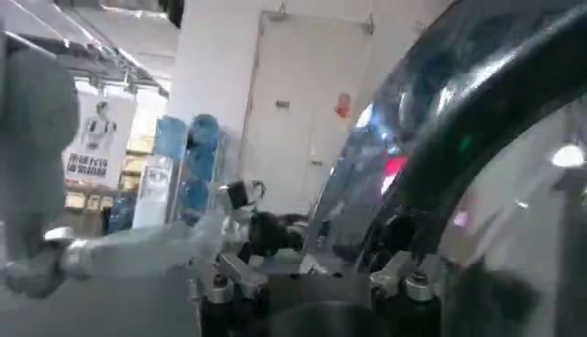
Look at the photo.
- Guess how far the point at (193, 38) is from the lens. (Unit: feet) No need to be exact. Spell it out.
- Thirteen feet
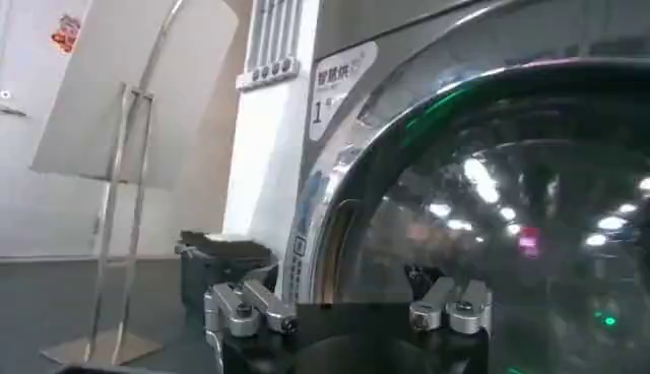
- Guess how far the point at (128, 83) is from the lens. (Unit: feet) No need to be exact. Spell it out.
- Four feet
